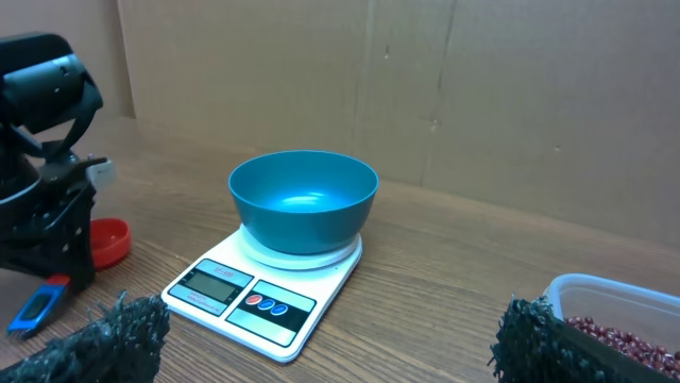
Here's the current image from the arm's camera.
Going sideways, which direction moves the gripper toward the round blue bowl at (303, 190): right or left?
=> Left
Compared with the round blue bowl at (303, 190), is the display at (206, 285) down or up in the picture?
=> Down
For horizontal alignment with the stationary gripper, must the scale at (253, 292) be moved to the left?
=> No
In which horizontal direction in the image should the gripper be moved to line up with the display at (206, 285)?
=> Left
